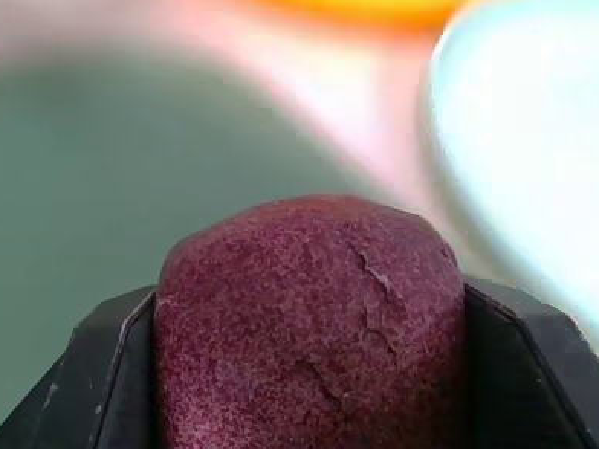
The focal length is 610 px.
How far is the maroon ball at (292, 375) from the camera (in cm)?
8.3
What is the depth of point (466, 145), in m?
0.20
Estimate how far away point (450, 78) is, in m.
0.22
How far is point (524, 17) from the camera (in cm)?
24.6
